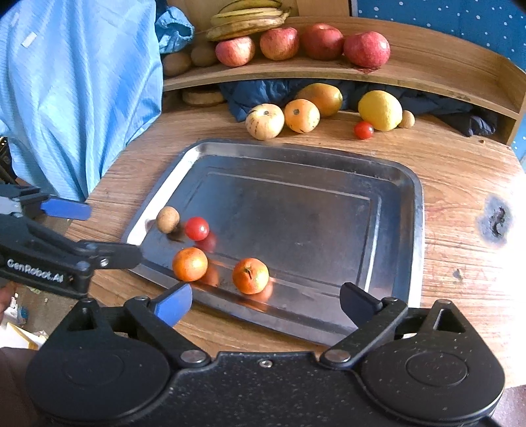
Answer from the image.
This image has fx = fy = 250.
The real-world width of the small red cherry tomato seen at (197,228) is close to 0.025 metres.
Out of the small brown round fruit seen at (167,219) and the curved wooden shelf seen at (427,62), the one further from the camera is the curved wooden shelf.
